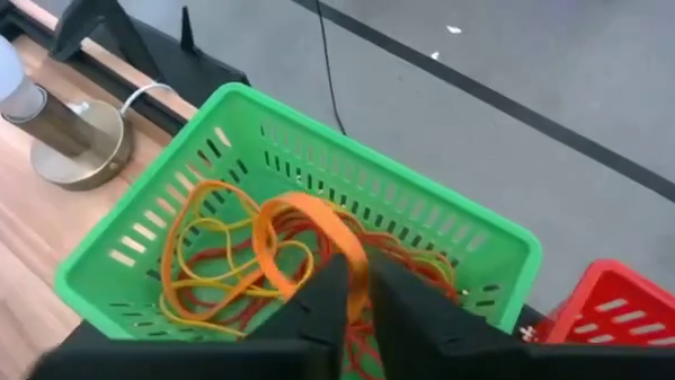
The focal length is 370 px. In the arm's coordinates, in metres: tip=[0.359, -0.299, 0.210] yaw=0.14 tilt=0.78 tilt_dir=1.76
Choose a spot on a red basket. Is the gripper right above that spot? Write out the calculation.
Red basket: at (619, 310)
Spot straight below the gripper: (353, 334)
Gap right in the picture ≈ 0.103 m
Gap up in the picture ≈ -0.006 m (measured parallel to the ground, though from here the point appears above the landing spot)
Picture right, in the arm's axes = (cos(yaw), sin(yaw)) = (cos(0.14), sin(0.14)) = (0.990, 0.140)
Picture up, in the arm's axes = (-sin(yaw), cos(yaw)) = (-0.140, 0.990)
Move = gap right × picture right + gap up × picture up = 0.103 × (0.990, 0.140) + (-0.006) × (-0.140, 0.990) = (0.103, 0.008) m
Target = tip + move = (0.359, -0.299) + (0.103, 0.008) = (0.462, -0.291) m
Length of the move = √(0.103² + 0.008²) = 0.103 m
Lined up (within 0.02 m)? 0.103 ≥ 0.02, so no
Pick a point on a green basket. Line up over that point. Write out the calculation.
Green basket: at (250, 144)
Spot straight below the gripper: (353, 334)
Gap right in the picture ≈ -0.055 m
Gap up in the picture ≈ 0.081 m
Picture right, in the arm's axes = (cos(yaw), sin(yaw)) = (cos(0.14), sin(0.14)) = (0.990, 0.140)
Picture up, in the arm's axes = (-sin(yaw), cos(yaw)) = (-0.140, 0.990)
Move = gap right × picture right + gap up × picture up = -0.055 × (0.990, 0.140) + 0.081 × (-0.140, 0.990) = (-0.066, 0.072) m
Target = tip + move = (0.359, -0.299) + (-0.066, 0.072) = (0.293, -0.227) m
Length of the move = √((-0.066)² + 0.072²) = 0.098 m
Lined up already (within 0.02 m)? 0.098 ≥ 0.02, so no
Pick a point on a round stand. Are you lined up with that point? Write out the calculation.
Round stand: at (80, 173)
Spot straight below the gripper: (353, 334)
Gap right in the picture ≈ -0.263 m
Gap up in the picture ≈ 0.144 m
Picture right, in the arm's axes = (cos(yaw), sin(yaw)) = (cos(0.14), sin(0.14)) = (0.990, 0.140)
Picture up, in the arm's axes = (-sin(yaw), cos(yaw)) = (-0.140, 0.990)
Move = gap right × picture right + gap up × picture up = -0.263 × (0.990, 0.140) + 0.144 × (-0.140, 0.990) = (-0.281, 0.106) m
Target = tip + move = (0.359, -0.299) + (-0.281, 0.106) = (0.078, -0.193) m
Length of the move = √((-0.281)² + 0.106²) = 0.300 m
Lined up (within 0.02 m)? 0.300 ≥ 0.02, so no
